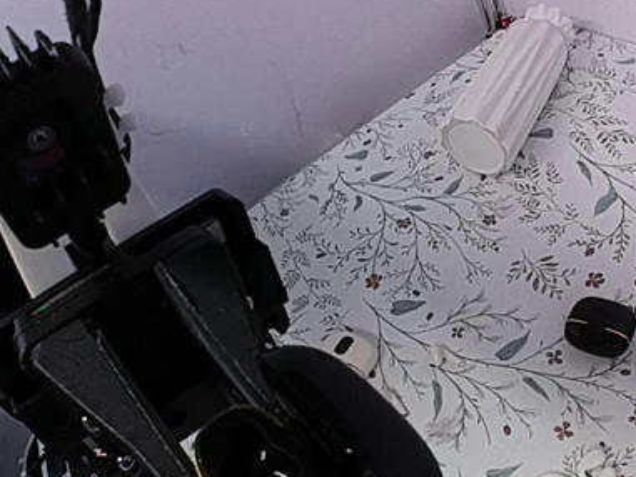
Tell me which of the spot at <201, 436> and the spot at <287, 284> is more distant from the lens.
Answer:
the spot at <287, 284>
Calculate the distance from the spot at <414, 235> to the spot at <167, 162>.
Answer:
337 millimetres
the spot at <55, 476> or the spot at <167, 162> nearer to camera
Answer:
the spot at <55, 476>
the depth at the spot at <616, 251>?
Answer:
442 millimetres
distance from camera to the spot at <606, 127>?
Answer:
543 millimetres
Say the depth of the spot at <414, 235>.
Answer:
561 millimetres
